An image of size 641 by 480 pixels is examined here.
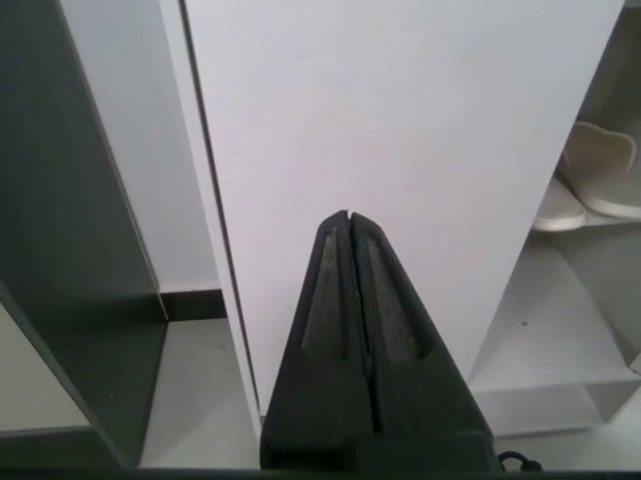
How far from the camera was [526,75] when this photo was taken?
0.856ft

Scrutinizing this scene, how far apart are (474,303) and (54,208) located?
40.6 centimetres

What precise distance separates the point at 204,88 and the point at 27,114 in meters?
0.235

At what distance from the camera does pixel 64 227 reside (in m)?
0.428

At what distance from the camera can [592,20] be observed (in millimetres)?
244

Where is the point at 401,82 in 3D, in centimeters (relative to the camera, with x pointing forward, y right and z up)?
(25.5, 4.7, 9.2)

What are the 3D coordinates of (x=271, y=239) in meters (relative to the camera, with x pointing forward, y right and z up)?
(0.323, -0.036, 0.000)

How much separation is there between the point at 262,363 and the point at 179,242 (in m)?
0.291

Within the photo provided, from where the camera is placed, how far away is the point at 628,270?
1.757 feet

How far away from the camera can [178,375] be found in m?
0.660

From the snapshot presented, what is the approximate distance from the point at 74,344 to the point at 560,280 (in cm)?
62.1

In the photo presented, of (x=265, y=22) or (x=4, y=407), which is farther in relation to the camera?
(x=4, y=407)

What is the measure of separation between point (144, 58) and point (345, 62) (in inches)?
12.90

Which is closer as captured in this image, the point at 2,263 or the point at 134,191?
the point at 2,263

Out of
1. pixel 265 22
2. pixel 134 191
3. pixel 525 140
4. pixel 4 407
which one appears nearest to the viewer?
pixel 265 22

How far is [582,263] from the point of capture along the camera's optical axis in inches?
24.33

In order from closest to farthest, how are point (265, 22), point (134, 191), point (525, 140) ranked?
point (265, 22)
point (525, 140)
point (134, 191)

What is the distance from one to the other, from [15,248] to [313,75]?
0.932 feet

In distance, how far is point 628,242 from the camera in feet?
1.756

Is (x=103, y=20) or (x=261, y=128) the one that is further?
(x=103, y=20)

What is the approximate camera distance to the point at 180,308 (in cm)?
72.0

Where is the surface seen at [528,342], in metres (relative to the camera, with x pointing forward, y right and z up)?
(0.556, 0.265, -0.131)

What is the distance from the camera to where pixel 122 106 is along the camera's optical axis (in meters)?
0.507
